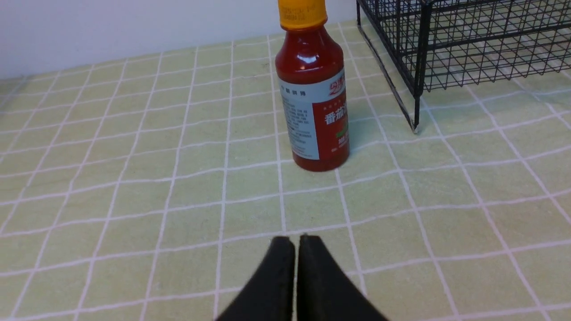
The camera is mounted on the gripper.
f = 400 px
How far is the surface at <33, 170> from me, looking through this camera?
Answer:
It's about 394 millimeters away.
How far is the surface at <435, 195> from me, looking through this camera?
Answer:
It's about 304 millimeters away.
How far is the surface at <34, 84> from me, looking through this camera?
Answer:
It's about 534 millimeters away.
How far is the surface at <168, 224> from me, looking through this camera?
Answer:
It's about 319 millimeters away.
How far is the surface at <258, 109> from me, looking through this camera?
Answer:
It's about 423 millimeters away.
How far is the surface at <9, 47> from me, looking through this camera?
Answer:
It's about 535 millimeters away.
